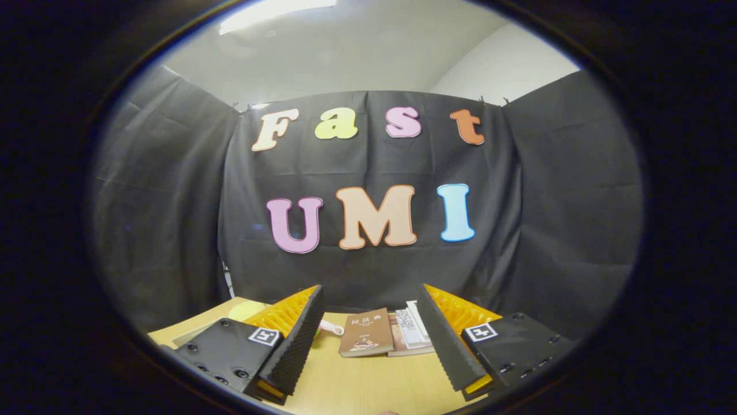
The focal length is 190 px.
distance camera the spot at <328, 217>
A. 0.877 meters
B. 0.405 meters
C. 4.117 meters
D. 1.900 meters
A. 0.877 meters

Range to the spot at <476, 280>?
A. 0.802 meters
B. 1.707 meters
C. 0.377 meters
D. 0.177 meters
A. 0.802 meters

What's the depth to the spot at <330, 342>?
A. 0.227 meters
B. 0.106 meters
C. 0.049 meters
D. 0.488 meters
D. 0.488 meters

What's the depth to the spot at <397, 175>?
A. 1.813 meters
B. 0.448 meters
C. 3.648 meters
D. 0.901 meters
D. 0.901 meters

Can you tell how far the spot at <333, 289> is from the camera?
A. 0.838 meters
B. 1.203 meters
A. 0.838 meters

